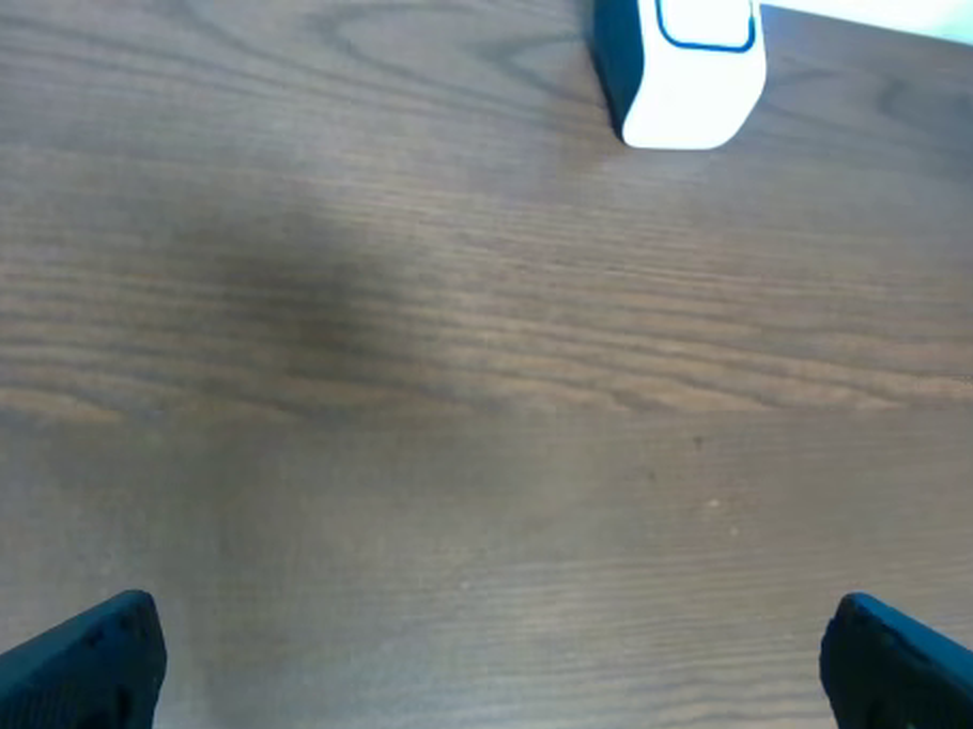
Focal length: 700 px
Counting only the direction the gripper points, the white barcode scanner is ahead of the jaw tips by 37.9 centimetres.
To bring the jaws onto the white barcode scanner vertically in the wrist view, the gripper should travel 7.3 centimetres up.
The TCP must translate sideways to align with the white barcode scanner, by 10.6 centimetres to the right.
